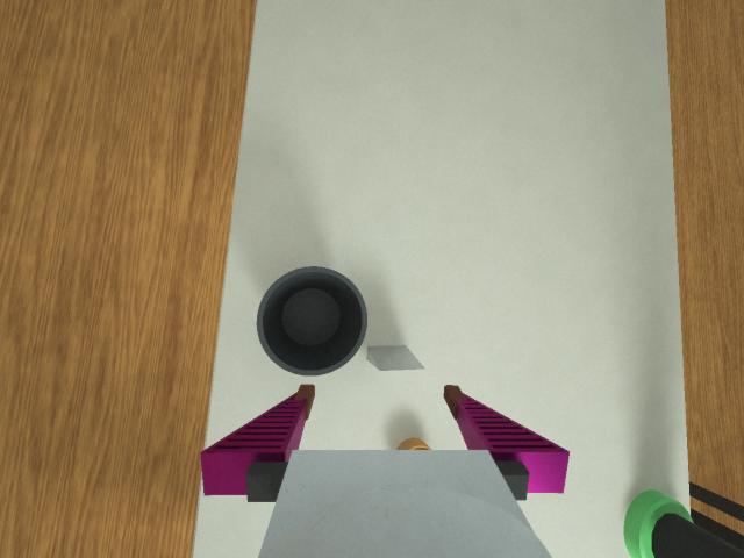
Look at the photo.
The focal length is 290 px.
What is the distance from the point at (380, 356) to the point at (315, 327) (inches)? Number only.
2.8

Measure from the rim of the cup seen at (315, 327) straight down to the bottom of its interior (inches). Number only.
2.8

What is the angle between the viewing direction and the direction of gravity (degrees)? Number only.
14

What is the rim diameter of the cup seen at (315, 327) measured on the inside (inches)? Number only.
2.9

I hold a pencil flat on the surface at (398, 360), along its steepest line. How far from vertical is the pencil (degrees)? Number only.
15

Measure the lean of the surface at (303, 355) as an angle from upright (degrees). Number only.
9

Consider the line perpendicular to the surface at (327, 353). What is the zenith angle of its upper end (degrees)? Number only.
82

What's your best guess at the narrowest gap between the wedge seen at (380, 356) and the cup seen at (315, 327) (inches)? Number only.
1.2

